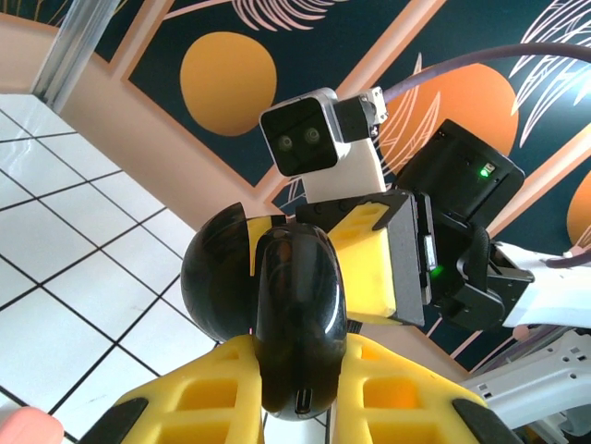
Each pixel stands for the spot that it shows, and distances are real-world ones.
Between the spot at column 392, row 210 and the spot at column 451, row 391, how far is it? Just about 3.8 inches.
Between the spot at column 159, row 102 and the spot at column 494, row 277, how far is it? Just about 24.7 inches.
Between the spot at column 301, row 252 and the spot at column 333, row 32, how far is it? Just about 24.2 inches.
Give me the depth of the spot at column 301, row 252. Somewhere near 3.2 inches.
Checking: how far is the spot at column 333, row 32 from my camera right now? It's about 23.7 inches away.
Please tell me the depth of the spot at column 159, row 102 as seen from the camera. It's about 26.6 inches away.
At what distance from the camera does the spot at column 392, row 210 appear? Roughly 6.1 inches.
Depth comparison between the spot at column 451, row 391 and the spot at column 177, row 158: which is farther? Looks like the spot at column 177, row 158.
